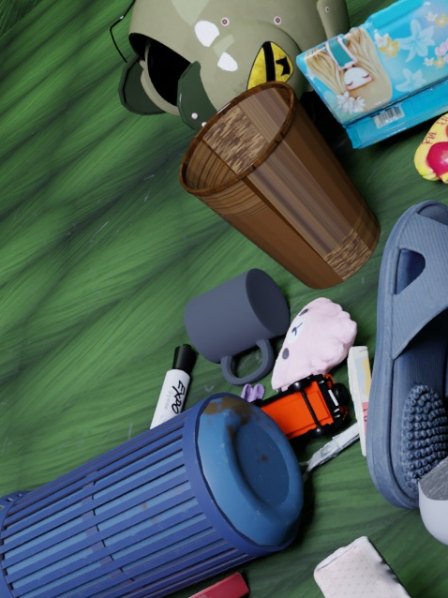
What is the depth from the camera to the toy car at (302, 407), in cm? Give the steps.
Opposite edges: (277, 424), (348, 391)
True size parallel to the image plane ≈ 6.7 cm
Size in pixels = √((348 - 277)² + (424 - 391)²) = 78 px
Focal length ≈ 860 px
Depth = focal length × true size / size in pixels = 860 × 6.7 / 78 = 73.9 cm
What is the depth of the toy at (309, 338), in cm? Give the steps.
Opposite edges: (330, 299), (279, 391)
True size parallel to the image plane ≈ 9.3 cm
Size in pixels = √((330 - 279)² + (391 - 299)²) = 105 px
Depth = focal length × true size / size in pixels = 860 × 9.3 / 105 = 76.2 cm
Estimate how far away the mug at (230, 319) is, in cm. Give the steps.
Opposite edges: (191, 345), (286, 297)
True size parallel to the image plane ≈ 10.4 cm
Size in pixels = √((286 - 191)² + (345 - 297)²) = 106 px
Depth = focal length × true size / size in pixels = 860 × 10.4 / 106 = 84.4 cm
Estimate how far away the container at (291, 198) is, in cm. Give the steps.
Opposite edges: (207, 120), (374, 251)
True size parallel to the image plane ≈ 20.2 cm
Size in pixels = √((374 - 207)² + (251 - 120)²) = 212 px
Depth = focal length × true size / size in pixels = 860 × 20.2 / 212 = 81.9 cm
